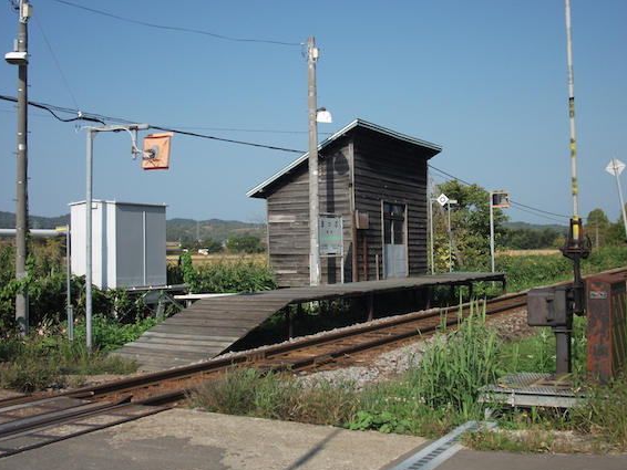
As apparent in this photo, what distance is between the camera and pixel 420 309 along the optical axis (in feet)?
69.2

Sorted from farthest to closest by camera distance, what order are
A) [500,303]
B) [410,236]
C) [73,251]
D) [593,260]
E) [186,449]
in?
1. [593,260]
2. [410,236]
3. [500,303]
4. [73,251]
5. [186,449]

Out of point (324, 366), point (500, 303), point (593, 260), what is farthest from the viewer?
point (593, 260)

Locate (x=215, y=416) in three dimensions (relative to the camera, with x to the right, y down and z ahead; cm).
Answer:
(-93, 172, 619)

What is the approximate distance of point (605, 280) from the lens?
5867mm

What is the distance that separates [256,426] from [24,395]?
134 inches

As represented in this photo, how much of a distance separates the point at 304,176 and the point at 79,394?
1412 centimetres

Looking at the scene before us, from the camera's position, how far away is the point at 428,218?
2531 cm

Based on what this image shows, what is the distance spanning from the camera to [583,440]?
513 centimetres

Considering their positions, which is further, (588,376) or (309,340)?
(309,340)

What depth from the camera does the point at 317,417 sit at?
5.98 metres

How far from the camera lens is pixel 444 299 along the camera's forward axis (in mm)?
23549

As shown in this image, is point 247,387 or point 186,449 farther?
point 247,387

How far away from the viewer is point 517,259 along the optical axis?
42268mm

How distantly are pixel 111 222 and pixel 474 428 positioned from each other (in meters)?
11.6

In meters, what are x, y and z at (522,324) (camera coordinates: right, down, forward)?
(4.91, 2.11, 15.23)

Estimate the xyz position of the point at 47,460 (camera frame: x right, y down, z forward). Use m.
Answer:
(-1.97, 1.67, 4.84)

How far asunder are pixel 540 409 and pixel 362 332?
24.3ft

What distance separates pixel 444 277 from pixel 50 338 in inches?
507

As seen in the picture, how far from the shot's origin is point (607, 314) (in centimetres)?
581

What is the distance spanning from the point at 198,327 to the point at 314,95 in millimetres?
9284

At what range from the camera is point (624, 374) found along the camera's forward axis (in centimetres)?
576

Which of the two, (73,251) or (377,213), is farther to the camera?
(377,213)
